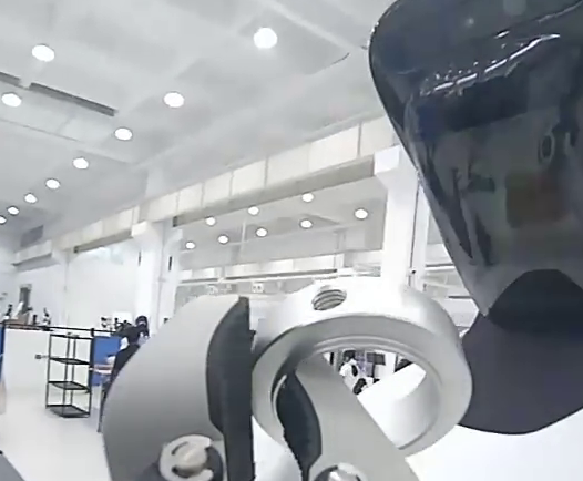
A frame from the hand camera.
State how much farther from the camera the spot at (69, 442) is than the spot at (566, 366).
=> Around 417 cm.
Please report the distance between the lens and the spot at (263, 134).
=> Around 739 cm.
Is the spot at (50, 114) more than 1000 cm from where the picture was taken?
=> No.
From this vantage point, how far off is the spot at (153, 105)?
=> Around 700 cm.
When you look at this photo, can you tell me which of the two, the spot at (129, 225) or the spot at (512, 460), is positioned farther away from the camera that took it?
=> The spot at (129, 225).
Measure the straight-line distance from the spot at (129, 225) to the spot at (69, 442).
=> Around 387 cm.
